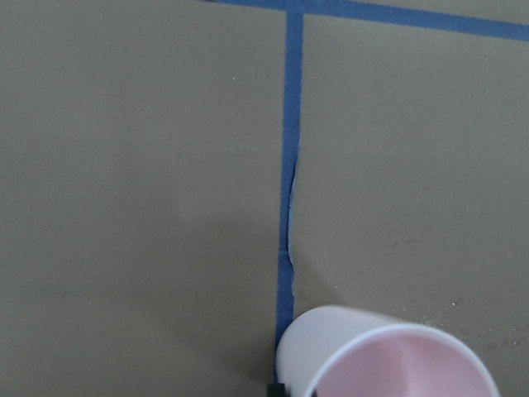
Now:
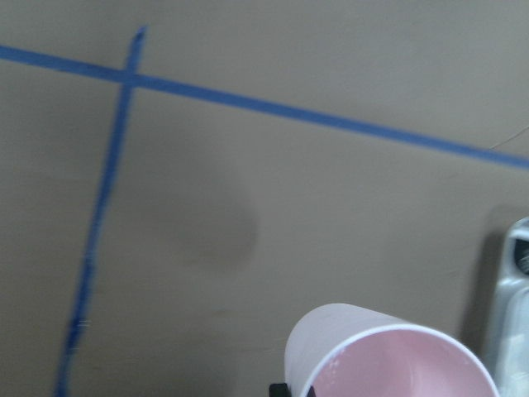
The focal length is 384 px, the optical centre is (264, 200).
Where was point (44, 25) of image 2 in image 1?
out of view
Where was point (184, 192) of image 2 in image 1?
[386, 154]
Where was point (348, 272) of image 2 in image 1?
out of view
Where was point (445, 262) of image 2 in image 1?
out of view
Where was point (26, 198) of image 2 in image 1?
[190, 187]
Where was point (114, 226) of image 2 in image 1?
[306, 210]
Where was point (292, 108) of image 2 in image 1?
[502, 27]
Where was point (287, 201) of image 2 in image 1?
[509, 150]
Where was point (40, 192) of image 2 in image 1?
[207, 177]
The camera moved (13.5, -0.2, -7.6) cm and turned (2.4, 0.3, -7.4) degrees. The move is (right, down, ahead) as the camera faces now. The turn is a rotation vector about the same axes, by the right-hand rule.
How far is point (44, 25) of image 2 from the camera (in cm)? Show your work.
Same point in image 1: out of view, so can't triangulate
Estimated depth ≈ 28.2 cm
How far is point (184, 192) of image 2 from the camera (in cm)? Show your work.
Same point in image 1: (386, 154)
Lens distortion: small
Without the rotation = (386, 154) rotated by (-2.4, -0.3, 7.4) degrees = (387, 186)
Parallax in x = 387 − 184 = 203 px
Pixels from centre = 387 − 264 = 123 px
Depth = (focal length × move right − pixels from centre × move ahead) ÷ parallax = (384 × 13.5 − 123 × (-7.6)) ÷ 203 = (5184 − (-934.8)) ÷ 203 = 6118.8 ÷ 203 = 30.1 cm
